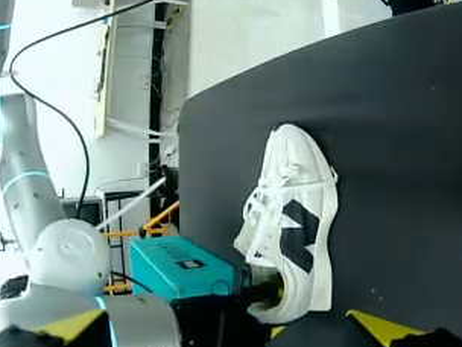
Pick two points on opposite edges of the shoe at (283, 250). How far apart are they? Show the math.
Actual size ≈ 28.5 cm
Endpoints: (278, 325), (293, 123)
Size in the image = sqrt((293 - 278)^2 + (325 - 123)^2) = 203 px
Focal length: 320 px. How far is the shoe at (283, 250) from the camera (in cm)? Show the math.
Depth = focal length * actual size / size in the image = 320 * 28.5 / 203 = 44.9 cm
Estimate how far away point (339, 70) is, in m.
0.400
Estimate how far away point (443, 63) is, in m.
0.264
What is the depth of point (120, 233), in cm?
271.0
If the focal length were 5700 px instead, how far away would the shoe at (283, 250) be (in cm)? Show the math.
Depth = focal length * actual size / size in the image = 5700 * 28.5 / 203 = 800.2 cm
